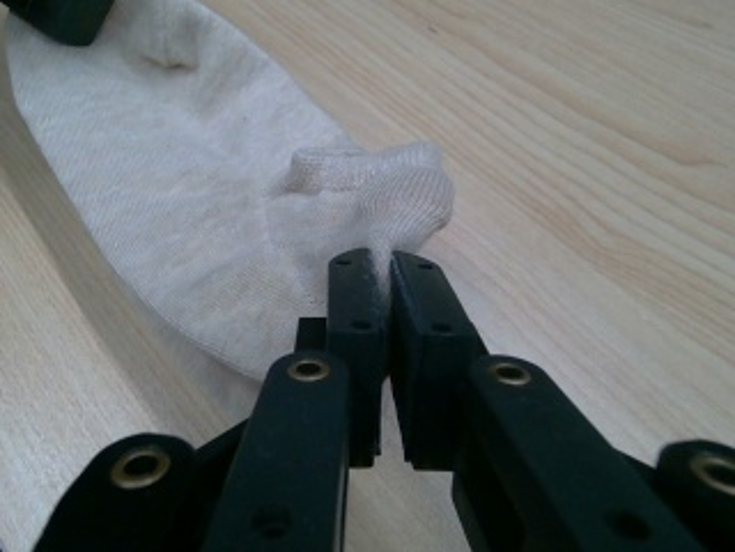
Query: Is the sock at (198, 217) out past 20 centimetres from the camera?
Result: no
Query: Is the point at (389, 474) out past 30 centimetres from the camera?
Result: no
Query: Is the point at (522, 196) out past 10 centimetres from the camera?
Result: yes
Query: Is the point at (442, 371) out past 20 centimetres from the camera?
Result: no
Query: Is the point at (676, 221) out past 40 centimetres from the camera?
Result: no
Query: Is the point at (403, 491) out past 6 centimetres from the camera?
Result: yes
